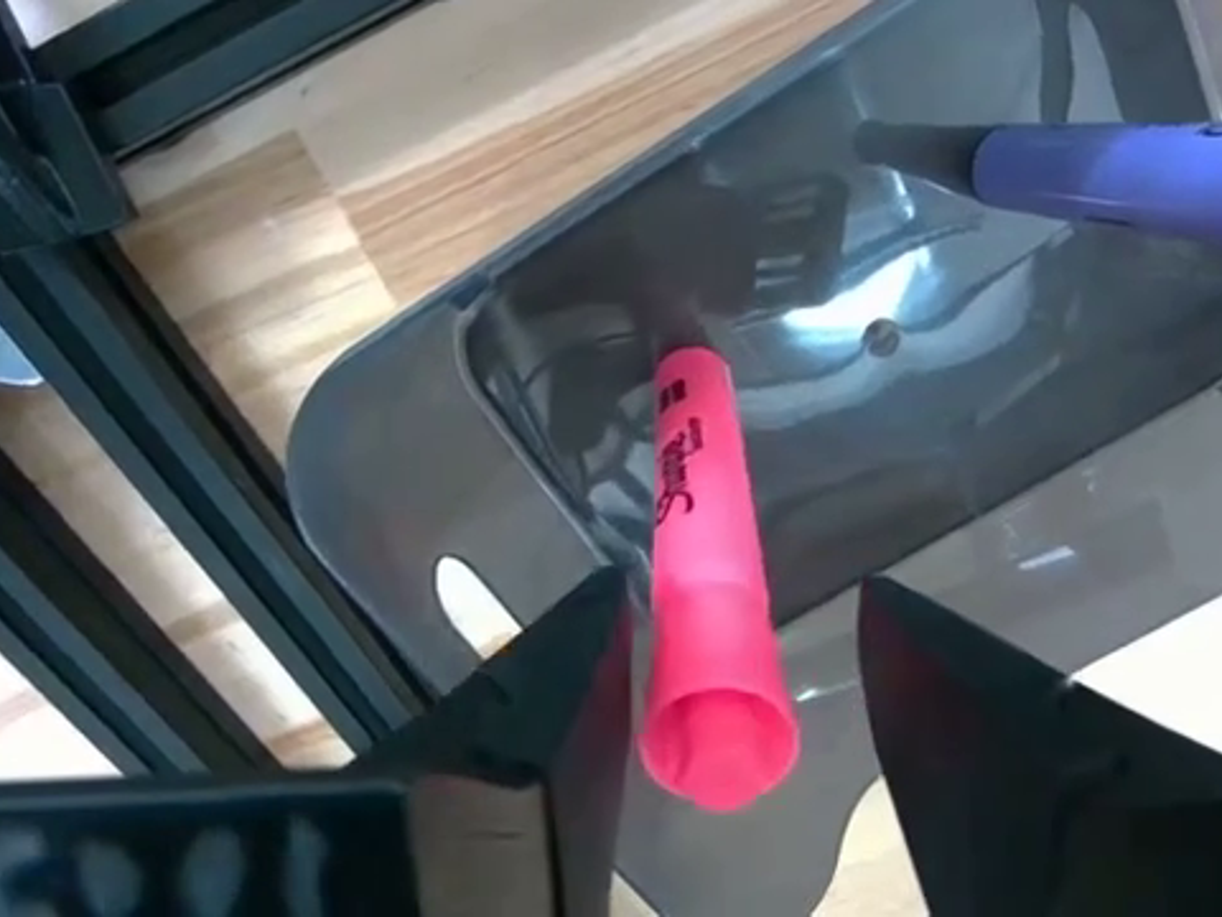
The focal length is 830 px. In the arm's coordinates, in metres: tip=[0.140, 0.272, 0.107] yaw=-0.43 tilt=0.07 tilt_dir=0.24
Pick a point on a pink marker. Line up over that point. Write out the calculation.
Pink marker: at (721, 727)
Going straight down, the gripper lands at: (758, 609)
Gap right in the image ~ -0.007 m
Gap up in the image ~ -0.004 m
Image right, in the arm's axes = (cos(yaw), sin(yaw)) = (cos(-0.43), sin(-0.43)) = (0.909, -0.417)
Image up, in the arm's axes = (-sin(yaw), cos(yaw)) = (0.417, 0.909)
Move = gap right * image right + gap up * image up = -0.007 * (0.909, -0.417) + (-0.004) * (0.417, 0.909) = (-0.008, -0.001) m
New position = tip + move = (0.140, 0.272) + (-0.008, -0.001) = (0.132, 0.271) m
Distance to move = sqrt((-0.008)**2 + (-0.001)**2) = 0.008 m
Already lined up (within 0.02 m)? 0.008 < 0.02, so yes
